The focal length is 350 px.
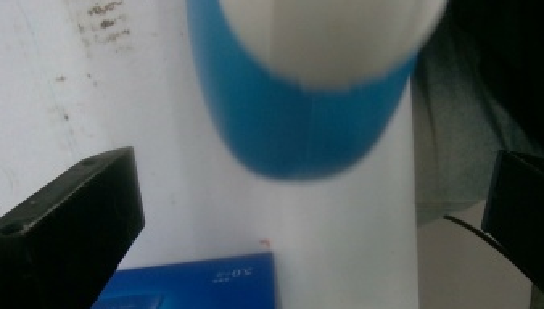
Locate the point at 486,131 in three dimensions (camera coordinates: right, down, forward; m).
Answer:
(0.244, -0.026, 0.390)

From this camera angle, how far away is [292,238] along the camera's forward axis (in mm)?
331

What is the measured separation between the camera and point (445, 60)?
39.8 centimetres

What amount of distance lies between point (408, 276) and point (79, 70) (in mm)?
353

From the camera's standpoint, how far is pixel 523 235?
0.082 meters

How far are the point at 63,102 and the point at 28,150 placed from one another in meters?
0.056

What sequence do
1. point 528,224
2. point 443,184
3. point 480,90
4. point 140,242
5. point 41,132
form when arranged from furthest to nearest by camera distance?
point 443,184
point 480,90
point 140,242
point 41,132
point 528,224

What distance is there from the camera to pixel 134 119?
296mm

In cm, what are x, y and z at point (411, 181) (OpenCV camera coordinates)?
(12.7, 2.4, 31.8)

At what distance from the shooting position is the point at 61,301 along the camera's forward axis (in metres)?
0.067

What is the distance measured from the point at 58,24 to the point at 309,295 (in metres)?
0.327

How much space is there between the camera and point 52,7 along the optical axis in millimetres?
270

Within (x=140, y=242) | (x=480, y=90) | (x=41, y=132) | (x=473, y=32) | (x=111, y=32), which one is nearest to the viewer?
(x=111, y=32)

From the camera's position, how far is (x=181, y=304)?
0.278 meters

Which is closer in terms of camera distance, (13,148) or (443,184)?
(13,148)

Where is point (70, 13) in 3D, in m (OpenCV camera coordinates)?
(-0.158, -0.110, 0.271)

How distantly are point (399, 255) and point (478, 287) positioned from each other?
992mm

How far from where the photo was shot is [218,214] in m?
0.323

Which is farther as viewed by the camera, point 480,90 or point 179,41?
point 480,90

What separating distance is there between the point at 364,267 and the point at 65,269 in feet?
1.037

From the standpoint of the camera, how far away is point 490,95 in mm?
376

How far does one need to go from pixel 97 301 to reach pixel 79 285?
0.263 m

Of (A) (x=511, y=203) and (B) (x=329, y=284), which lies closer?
(A) (x=511, y=203)
